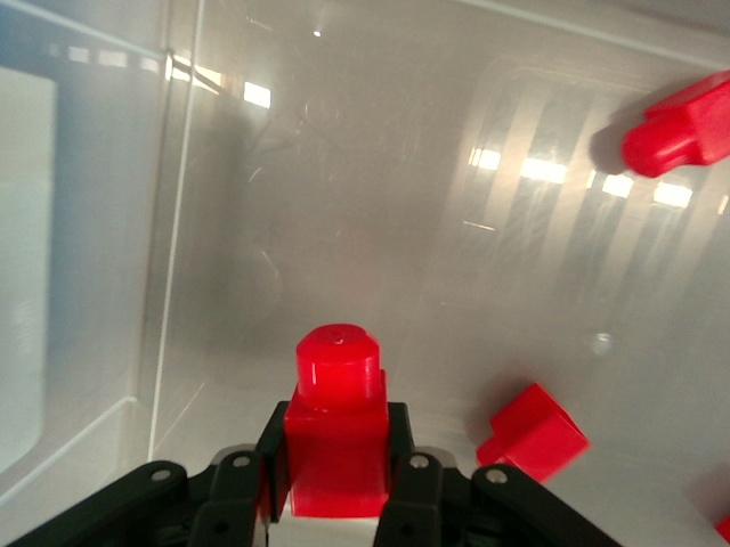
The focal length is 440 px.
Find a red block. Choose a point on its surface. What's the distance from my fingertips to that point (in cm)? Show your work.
Where the fingertips would meet: pixel (340, 445), depth ≈ 16.4 cm
Red block: pixel (337, 383), depth ≈ 13.1 cm
Ahead = object depth - fingertip depth = 13.1 - 16.4 = -3.3 cm
Right of the fingertips ≈ 0.1 cm
Down from the fingertips ≈ -3.1 cm
Total distance = sqrt(ahead^2 + right^2 + down^2) = sqrt((-3.3)^2 + 0.1^2 + (-3.1)^2) = 4.5 cm
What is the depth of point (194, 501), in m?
0.109
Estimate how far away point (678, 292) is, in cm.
24.5
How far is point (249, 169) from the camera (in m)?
0.225
